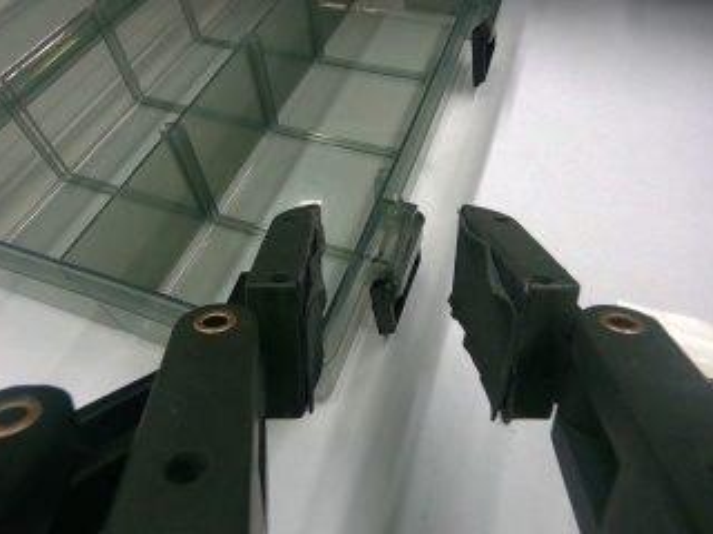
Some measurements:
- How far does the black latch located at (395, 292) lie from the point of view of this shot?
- ~0.121 m
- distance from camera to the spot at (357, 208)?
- ~0.169 m
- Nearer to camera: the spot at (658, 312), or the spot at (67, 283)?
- the spot at (67, 283)
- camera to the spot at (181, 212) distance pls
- ~0.153 m
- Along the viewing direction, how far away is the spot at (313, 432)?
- ~0.126 m
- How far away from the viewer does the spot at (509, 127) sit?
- ~0.191 m
